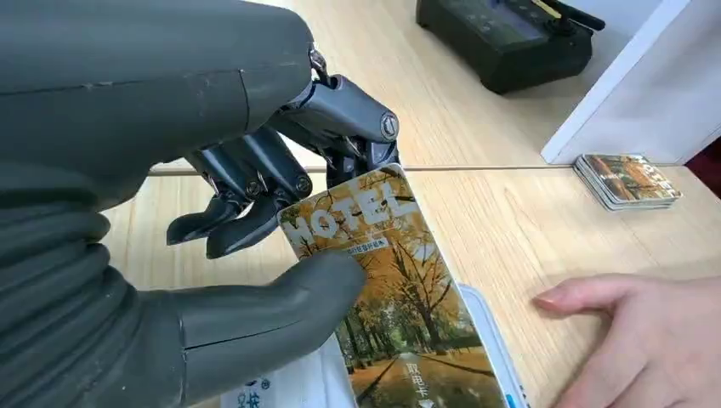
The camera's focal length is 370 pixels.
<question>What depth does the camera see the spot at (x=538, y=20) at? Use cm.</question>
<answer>approx. 36.0cm</answer>
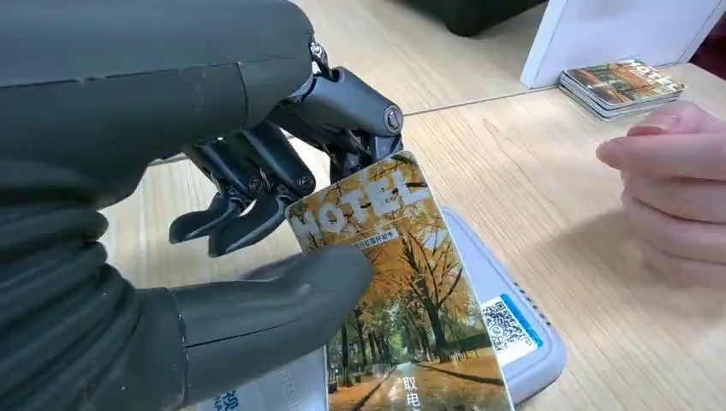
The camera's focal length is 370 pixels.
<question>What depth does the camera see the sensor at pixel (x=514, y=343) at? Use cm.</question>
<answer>approx. 11.3cm</answer>
